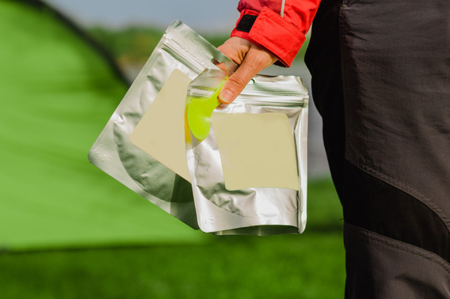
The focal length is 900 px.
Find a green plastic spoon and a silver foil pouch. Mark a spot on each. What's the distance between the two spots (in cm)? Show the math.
Green plastic spoon: pixel (202, 114), depth ≈ 125.1 cm
Silver foil pouch: pixel (158, 123), depth ≈ 125.9 cm
Offset across the image ≈ 6.2 cm
Depth offset = 125.9 - 125.1 = 0.8 cm
Total distance = sqrt(offset across the image^2 + depth offset^2) = sqrt(6.2^2 + 0.8^2) = 6.3 cm
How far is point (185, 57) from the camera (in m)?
1.27
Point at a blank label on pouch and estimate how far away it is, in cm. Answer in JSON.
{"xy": [165, 126], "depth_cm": 126.0}
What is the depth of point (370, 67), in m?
1.19
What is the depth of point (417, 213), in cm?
117.3
